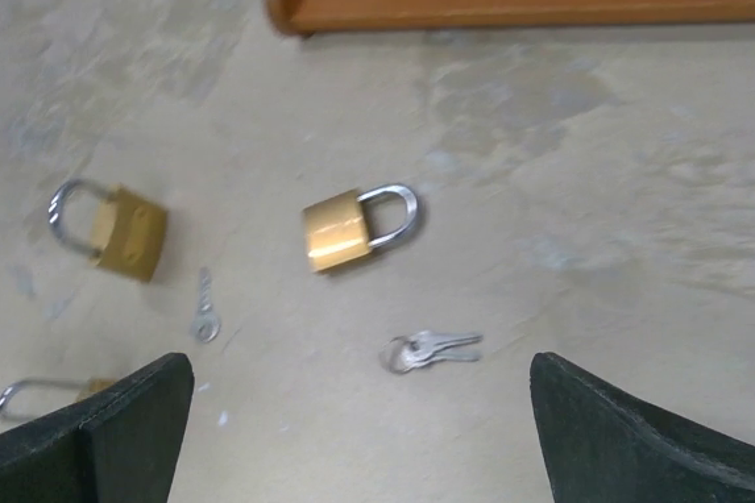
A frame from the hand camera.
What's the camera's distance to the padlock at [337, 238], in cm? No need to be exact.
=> 28 centimetres
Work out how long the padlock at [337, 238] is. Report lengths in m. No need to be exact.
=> 0.06 metres
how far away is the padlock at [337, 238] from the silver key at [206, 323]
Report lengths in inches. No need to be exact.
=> 4 inches
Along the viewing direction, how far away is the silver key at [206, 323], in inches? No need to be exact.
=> 13 inches
